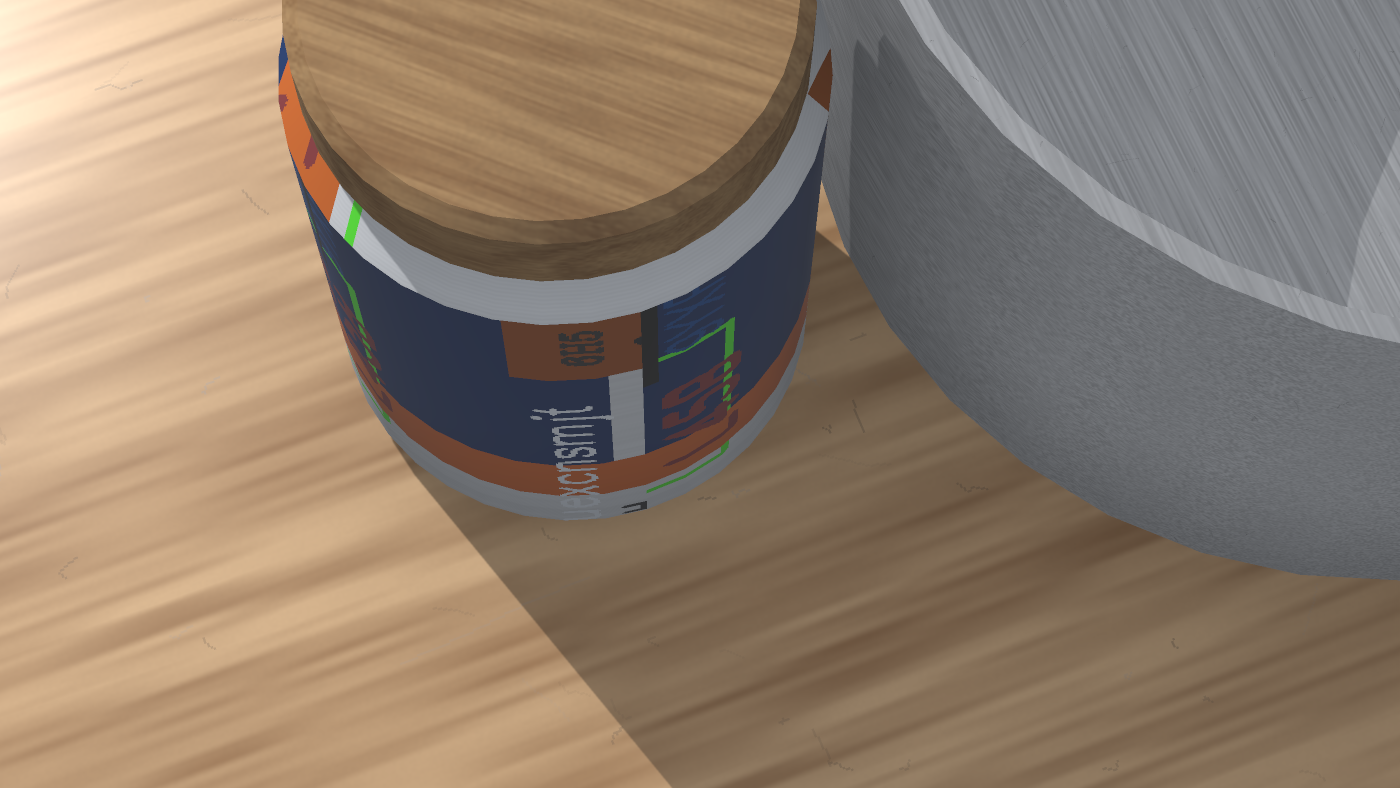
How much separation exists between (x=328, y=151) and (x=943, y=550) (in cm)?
12.6

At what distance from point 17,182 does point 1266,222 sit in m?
0.187

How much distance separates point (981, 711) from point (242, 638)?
0.346ft

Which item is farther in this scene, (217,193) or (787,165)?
(217,193)

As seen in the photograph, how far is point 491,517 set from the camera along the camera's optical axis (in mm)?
428

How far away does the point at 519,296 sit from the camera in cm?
34.9

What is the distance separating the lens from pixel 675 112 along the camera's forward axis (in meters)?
0.338

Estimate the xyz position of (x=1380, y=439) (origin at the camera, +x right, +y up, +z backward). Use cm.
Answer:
(8.4, -0.6, -36.7)

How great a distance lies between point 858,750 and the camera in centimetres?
41.7

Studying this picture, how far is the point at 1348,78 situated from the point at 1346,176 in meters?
0.016

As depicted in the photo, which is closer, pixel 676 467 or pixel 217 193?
pixel 676 467

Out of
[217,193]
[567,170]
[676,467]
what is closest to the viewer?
[567,170]

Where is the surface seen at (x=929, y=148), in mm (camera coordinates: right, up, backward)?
(29, 31, -371)

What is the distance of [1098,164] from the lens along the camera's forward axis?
0.443 metres

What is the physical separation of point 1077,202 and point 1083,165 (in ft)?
0.333

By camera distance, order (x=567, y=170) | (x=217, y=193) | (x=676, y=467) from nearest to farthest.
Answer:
(x=567, y=170) → (x=676, y=467) → (x=217, y=193)

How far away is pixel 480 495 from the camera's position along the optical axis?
1.376 feet

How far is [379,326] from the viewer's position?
1.229 feet

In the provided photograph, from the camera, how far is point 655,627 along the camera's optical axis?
0.423 meters

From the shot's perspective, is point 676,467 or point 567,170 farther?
point 676,467

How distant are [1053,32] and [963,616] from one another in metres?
0.093

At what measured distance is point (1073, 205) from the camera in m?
0.345

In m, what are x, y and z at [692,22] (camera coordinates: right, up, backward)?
(-0.001, 0.043, -0.342)
